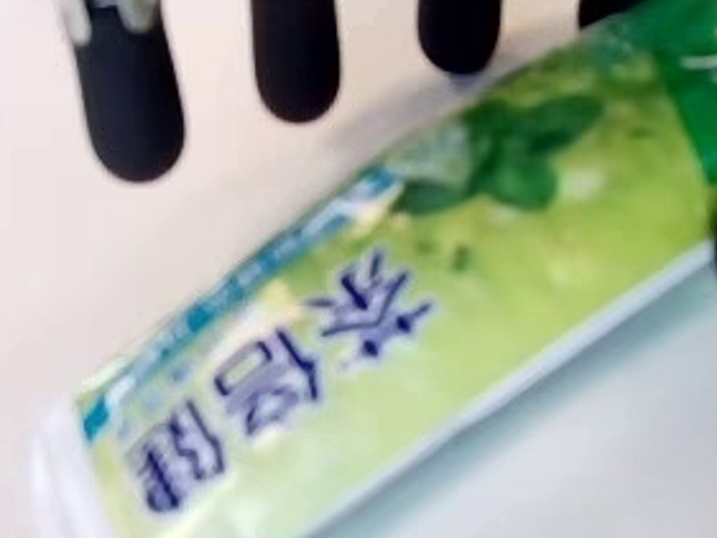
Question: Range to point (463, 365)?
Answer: 11.4 cm from the camera.

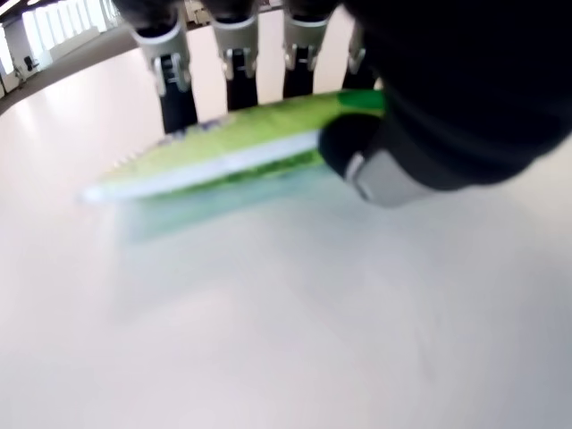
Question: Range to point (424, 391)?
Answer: 7.8 cm from the camera.

